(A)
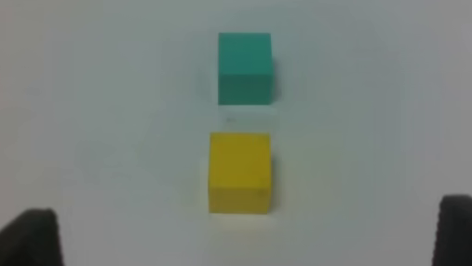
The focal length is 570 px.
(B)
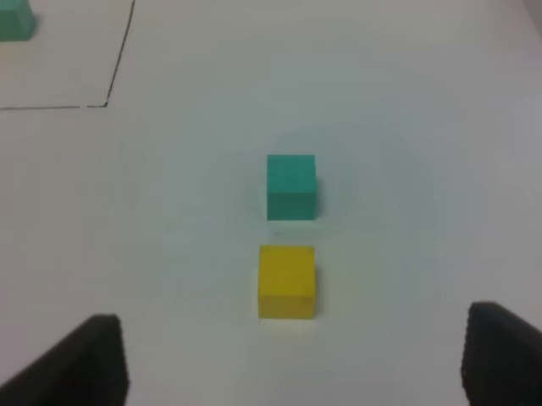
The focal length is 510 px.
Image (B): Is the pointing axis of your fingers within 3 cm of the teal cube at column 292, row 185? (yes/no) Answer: No.
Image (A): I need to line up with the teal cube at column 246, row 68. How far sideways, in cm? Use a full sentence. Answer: To line the gripper up with the teal cube at column 246, row 68, it needs to move 2.2 cm right.
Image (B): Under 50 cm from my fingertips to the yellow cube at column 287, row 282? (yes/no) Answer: Yes.
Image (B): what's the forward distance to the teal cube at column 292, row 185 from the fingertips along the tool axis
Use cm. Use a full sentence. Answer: The forward distance from the fingertips along the gripper's axis to the teal cube at column 292, row 185 is 28.6 cm.
